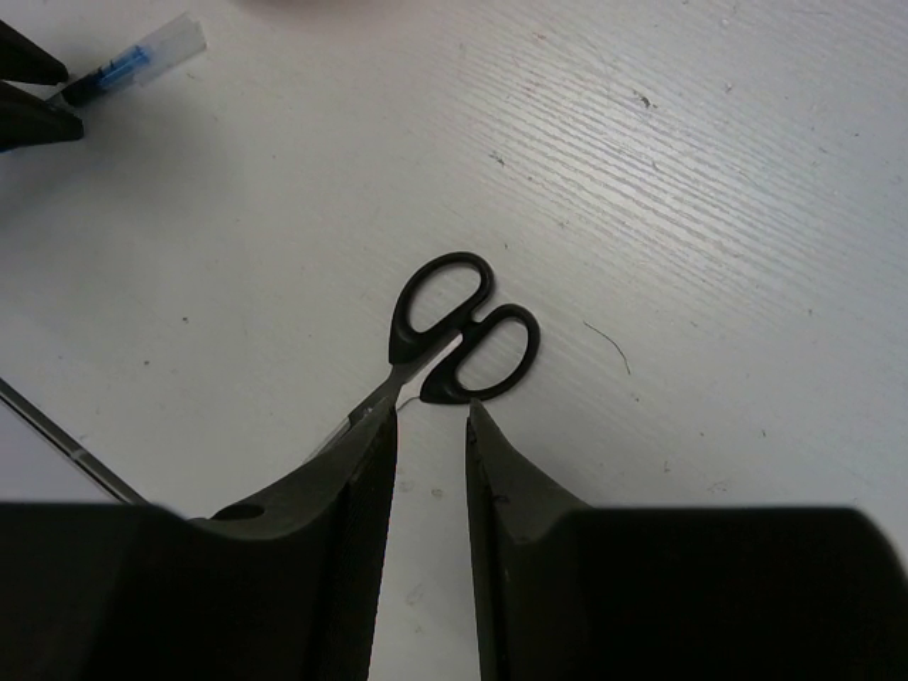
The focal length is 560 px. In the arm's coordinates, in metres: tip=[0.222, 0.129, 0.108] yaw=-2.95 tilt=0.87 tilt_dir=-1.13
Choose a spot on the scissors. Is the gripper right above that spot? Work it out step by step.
Scissors: pixel (427, 358)
Spot straight below the gripper: (500, 375)
Offset right in the picture ≈ -0.031 m
Offset up in the picture ≈ 0.006 m
Picture right, in the arm's axes = (cos(yaw), sin(yaw)) = (cos(-2.95), sin(-2.95)) = (-0.982, -0.190)
Picture up, in the arm's axes = (-sin(yaw), cos(yaw)) = (0.190, -0.982)
Move = offset right × picture right + offset up × picture up = -0.031 × (-0.982, -0.190) + 0.006 × (0.190, -0.982) = (0.032, 0.000) m
Target = tip + move = (0.222, 0.129) + (0.032, 0.000) = (0.254, 0.129) m
Distance to move = √(0.032² + 0.000²) = 0.032 m
Lined up (within 0.02 m)? 0.032 ≥ 0.02, so no
